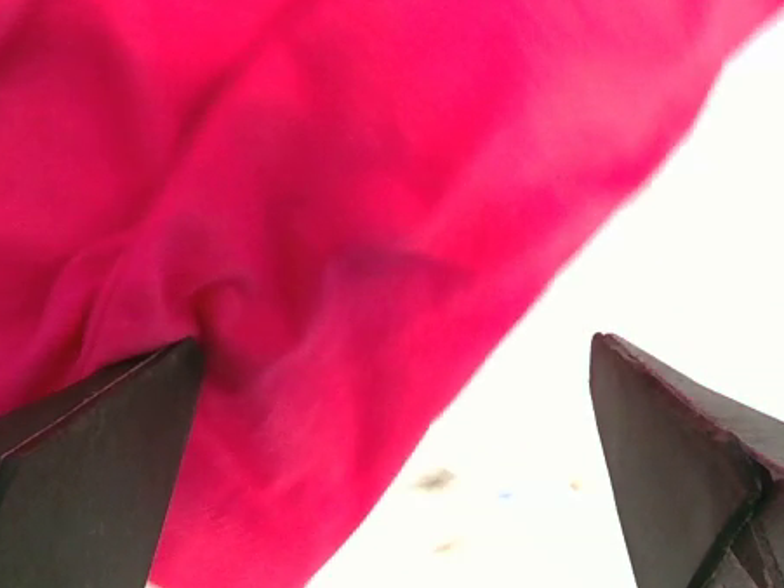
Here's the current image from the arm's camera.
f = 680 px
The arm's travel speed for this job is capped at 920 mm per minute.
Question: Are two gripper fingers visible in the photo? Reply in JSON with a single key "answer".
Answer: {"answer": "yes"}

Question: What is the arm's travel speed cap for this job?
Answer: 920 mm per minute

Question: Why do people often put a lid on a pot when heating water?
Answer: A lid keeps heat in, so the water boils sooner.

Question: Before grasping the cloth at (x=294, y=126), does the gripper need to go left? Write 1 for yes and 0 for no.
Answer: 1

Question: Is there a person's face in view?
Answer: No, there is no face in view.

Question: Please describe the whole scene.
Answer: A bright pinkish-red cloth with soft folds fills the left and upper part of the view, lying against a very bright white surface. Two dark gripper fingers reach in from the lower left and lower right. A few small blurry marks show on the white surface near the bottom.

